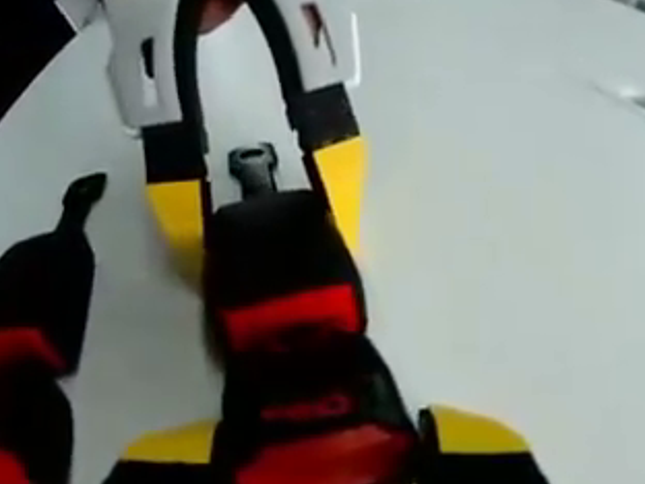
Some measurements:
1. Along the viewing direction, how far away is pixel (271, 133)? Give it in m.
0.289 m or so.
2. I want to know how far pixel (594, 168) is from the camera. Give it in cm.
It's roughly 23.3 cm from the lens.
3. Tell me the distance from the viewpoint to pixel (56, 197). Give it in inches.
Depth: 9.9 in.
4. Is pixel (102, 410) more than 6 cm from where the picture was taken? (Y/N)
Y.
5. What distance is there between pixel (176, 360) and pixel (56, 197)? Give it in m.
About 0.172 m apart.
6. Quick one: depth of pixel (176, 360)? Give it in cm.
15.3 cm from the camera.
